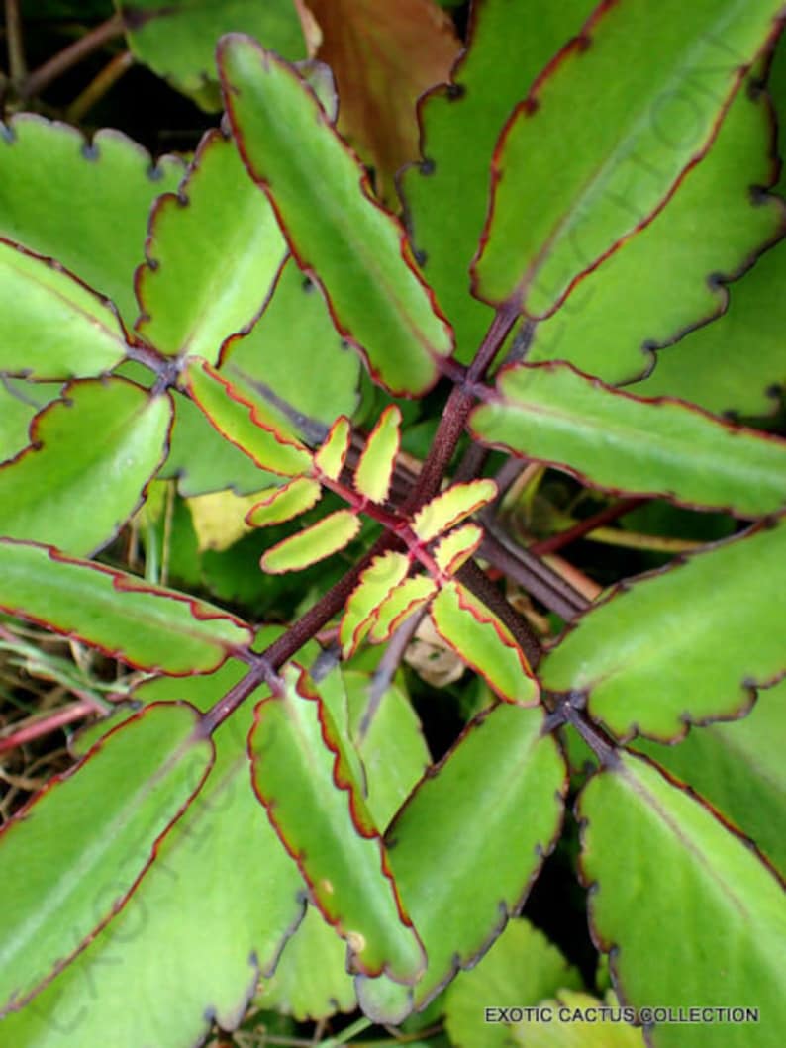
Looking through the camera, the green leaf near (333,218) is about 35.8 centimeters away.
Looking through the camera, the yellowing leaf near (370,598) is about 37.0 centimeters away.
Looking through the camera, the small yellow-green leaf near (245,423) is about 36.8 centimeters away.
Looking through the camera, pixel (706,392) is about 44.3 centimeters away.
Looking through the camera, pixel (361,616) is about 36.9 centimeters away.
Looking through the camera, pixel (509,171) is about 35.9 centimeters away.
